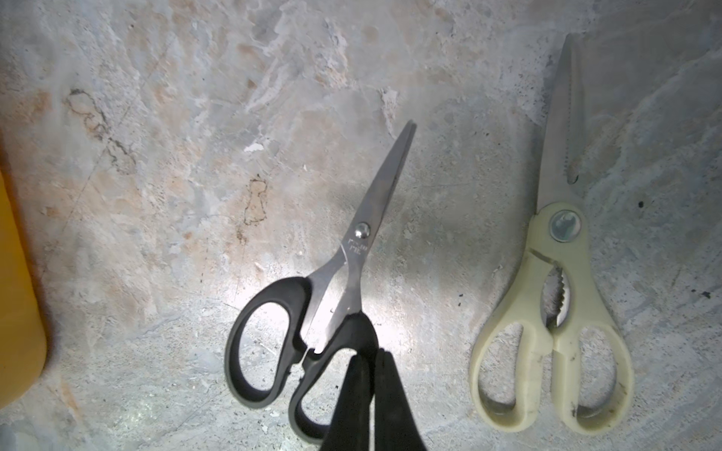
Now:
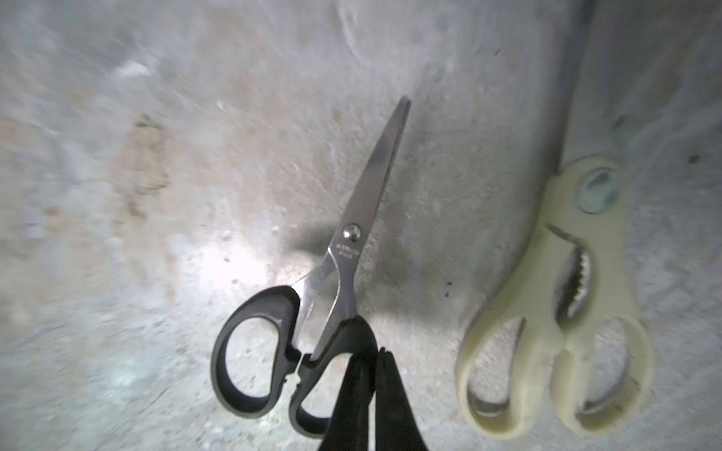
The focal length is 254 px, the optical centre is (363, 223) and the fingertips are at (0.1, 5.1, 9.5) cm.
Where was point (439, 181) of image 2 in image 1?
[451, 218]
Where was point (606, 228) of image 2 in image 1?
[575, 253]
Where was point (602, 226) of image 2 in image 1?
[571, 251]
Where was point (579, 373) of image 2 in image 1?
[570, 372]
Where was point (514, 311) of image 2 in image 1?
[510, 316]
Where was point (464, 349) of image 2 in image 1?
[474, 350]
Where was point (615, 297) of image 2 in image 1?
[591, 308]
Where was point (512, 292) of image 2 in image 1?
[508, 302]
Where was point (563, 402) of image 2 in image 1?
[561, 401]
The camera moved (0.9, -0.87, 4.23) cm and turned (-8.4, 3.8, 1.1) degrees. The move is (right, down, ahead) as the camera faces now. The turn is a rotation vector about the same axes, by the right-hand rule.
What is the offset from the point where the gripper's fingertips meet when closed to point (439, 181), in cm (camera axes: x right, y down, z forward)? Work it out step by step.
Match in image 1: (451, 218)
Lens distortion: small
With the camera's turn undone = (451, 218) rotated by (8.4, -3.8, -1.1) degrees = (433, 179)
Shift in x = 433 - 439 = -6 px, too small to triangulate
Depth ≈ 9.9 cm
Right of the camera = (x - centre x) * depth / focal length = (439 - 363) * 9.9 / 254 = 3.0 cm
Down from the camera = (y - centre y) * depth / focal length = (181 - 223) * 9.9 / 254 = -1.6 cm
From the fingertips = (right, down, depth) - fingertips = (3.0, -1.6, 9.9) - (0.1, 5.1, 9.5) = (2.9, -6.7, 0.4) cm
Is that point where the fingertips would close? no
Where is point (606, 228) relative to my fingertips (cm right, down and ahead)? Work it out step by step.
Match in image 1: (575, 253)
Lens distortion: small
With the camera's turn undone = (575, 253) rotated by (8.4, -3.8, -1.1) degrees = (547, 211)
Shift in x = 547 - 606 = -59 px
Pixels from centre = 547 - 363 = 184 px
Depth = (focal length * move right - pixels from centre * move ahead) / shift = (254 * 0.9 - 184 * 4.23) / (-59) = (228.6 - 778.32) / (-59) = -549.72 / (-59) = 9.3 cm
Right of the camera = (x - centre x) * depth / focal length = (606 - 363) * 9.3 / 254 = 8.9 cm
Down from the camera = (y - centre y) * depth / focal length = (228 - 223) * 9.3 / 254 = 0.2 cm
From the fingertips = (right, down, depth) - fingertips = (8.9, 0.2, 9.3) - (0.1, 5.1, 9.5) = (8.8, -4.9, -0.2) cm
Is that point where the fingertips would close? no
